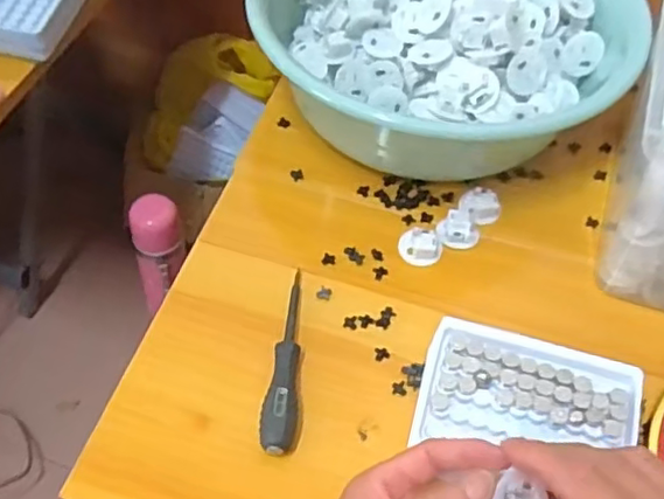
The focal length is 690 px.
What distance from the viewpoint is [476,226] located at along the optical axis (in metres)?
0.542

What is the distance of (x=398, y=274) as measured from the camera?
517 mm

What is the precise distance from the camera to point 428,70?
0.546 meters

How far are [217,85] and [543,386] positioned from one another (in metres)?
0.702

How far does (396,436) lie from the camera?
0.437m

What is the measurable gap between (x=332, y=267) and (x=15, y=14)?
1.166ft

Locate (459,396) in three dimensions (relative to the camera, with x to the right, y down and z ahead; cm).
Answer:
(7.8, 9.3, 42.4)

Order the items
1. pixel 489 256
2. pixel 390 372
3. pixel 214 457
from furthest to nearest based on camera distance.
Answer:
pixel 489 256, pixel 390 372, pixel 214 457

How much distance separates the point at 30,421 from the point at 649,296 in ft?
2.783

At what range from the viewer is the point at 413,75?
55.3 cm

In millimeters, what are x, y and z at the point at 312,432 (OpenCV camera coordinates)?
(-13, 121, 438)

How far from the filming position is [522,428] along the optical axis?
0.417 meters

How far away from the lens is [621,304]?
1.696 feet

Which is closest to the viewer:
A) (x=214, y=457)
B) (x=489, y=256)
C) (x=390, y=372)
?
(x=214, y=457)

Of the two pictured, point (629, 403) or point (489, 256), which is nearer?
point (629, 403)

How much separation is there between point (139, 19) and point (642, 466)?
1138mm

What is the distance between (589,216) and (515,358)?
173 mm

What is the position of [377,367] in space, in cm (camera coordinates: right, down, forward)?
(3.1, 8.3, 47.0)

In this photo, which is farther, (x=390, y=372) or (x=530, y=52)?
(x=530, y=52)

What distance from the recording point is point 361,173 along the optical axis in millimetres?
571

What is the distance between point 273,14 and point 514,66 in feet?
0.605

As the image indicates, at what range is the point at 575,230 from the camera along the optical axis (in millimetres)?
553

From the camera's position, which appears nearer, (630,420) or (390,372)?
(630,420)
